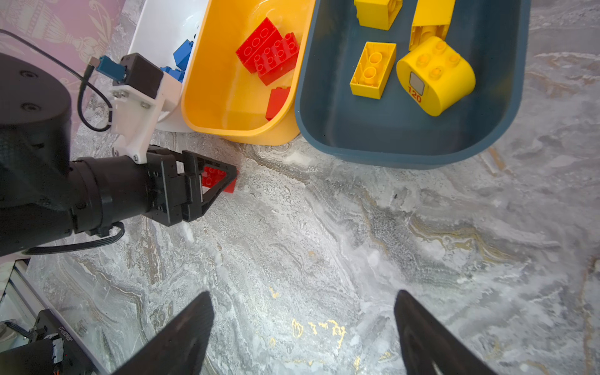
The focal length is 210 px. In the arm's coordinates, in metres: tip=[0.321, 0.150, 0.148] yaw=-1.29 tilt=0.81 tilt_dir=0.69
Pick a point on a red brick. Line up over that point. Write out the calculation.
Red brick: at (230, 187)
Spot straight below the gripper: (350, 268)
Gap right in the picture ≈ -0.160 m
Gap up in the picture ≈ 0.095 m
Picture right, in the arm's axes = (cos(yaw), sin(yaw)) = (cos(-1.29), sin(-1.29)) = (0.277, -0.961)
Picture up, in the arm's axes = (-sin(yaw), cos(yaw)) = (0.961, 0.277)
Move = gap right × picture right + gap up × picture up = -0.160 × (0.277, -0.961) + 0.095 × (0.961, 0.277) = (0.047, 0.180) m
Target = tip + move = (0.321, 0.150) + (0.047, 0.180) = (0.368, 0.330) m
Distance to move = √(0.047² + 0.180²) = 0.186 m
Lined up already (within 0.02 m)? 0.186 ≥ 0.02, so no
